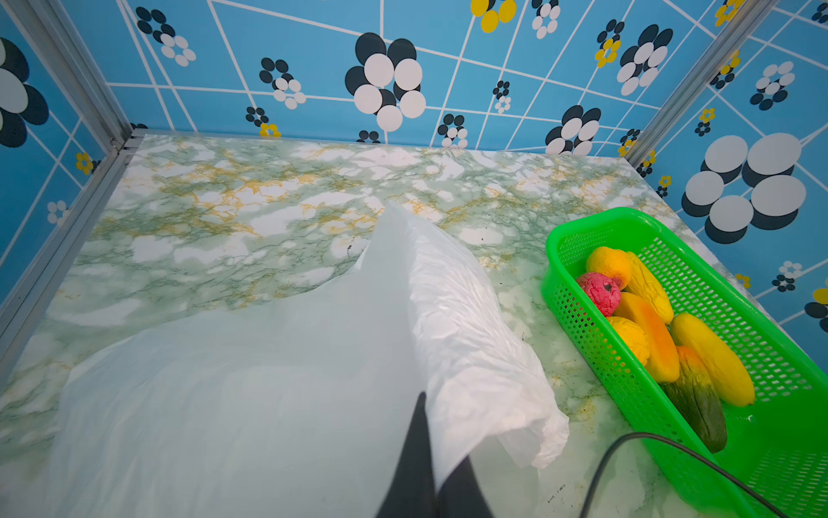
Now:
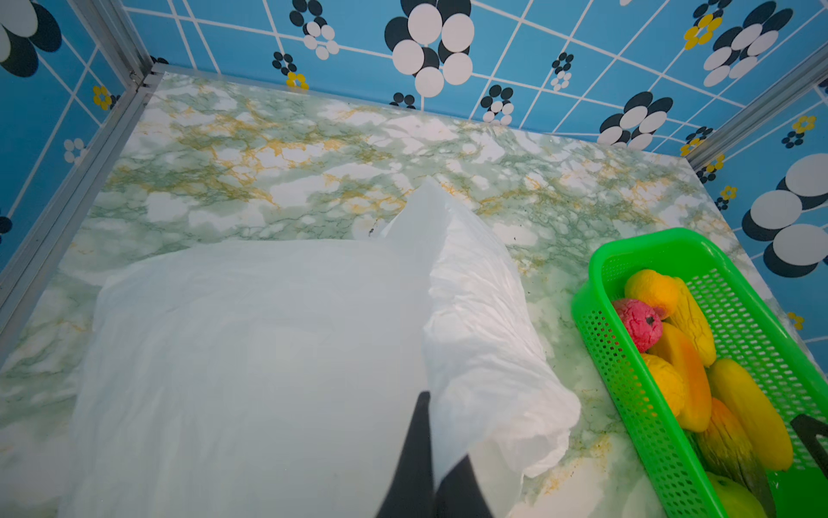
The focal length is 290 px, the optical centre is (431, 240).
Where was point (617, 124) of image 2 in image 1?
[559, 136]
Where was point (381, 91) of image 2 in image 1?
[347, 131]
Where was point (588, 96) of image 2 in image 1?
[528, 115]
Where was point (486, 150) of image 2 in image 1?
[447, 169]
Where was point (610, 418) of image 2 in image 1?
[591, 384]
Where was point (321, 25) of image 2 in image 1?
[288, 80]
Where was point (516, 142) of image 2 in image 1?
[474, 160]
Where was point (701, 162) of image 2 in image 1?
[638, 159]
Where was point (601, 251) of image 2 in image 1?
[555, 232]
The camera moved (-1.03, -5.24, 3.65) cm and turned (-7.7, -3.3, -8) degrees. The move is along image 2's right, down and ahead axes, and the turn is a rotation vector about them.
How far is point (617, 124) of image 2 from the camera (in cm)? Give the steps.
Same point in image 1: (559, 136)
Lens distortion: small, but non-square pixels can throw off triangulation
Depth by eye: about 66.2 cm
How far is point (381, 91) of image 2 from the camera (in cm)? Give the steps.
Same point in image 1: (347, 131)
Lens distortion: small, but non-square pixels can throw off triangulation
Depth by eye: about 54.8 cm
